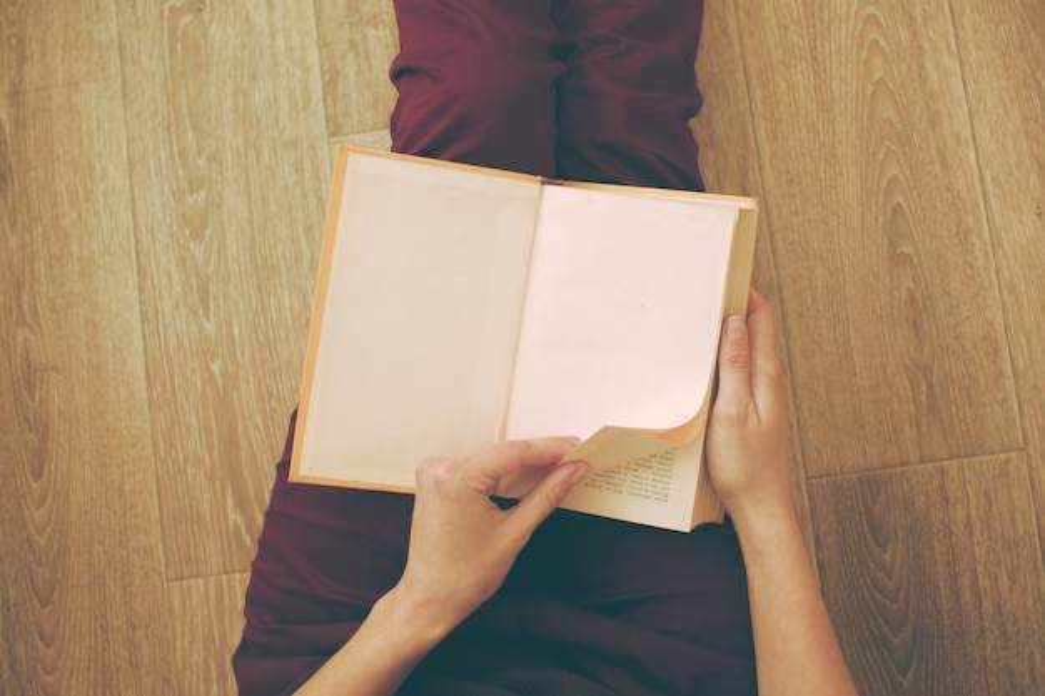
the open book near 521,327 distance from the spot at pixel 838,523 (millimeters): 373
distance the spot at pixel 828,381 to the spot at pixel 955,349 (millimeters): 112
additional distance the spot at pixel 828,381 beyond the open book near 521,327 (millimeters): 212
depth of the spot at pixel 955,349 (millimeters): 803
the spot at pixel 231,17 camera range (millimeters): 833
depth of the spot at pixel 838,523 (millimeters): 793
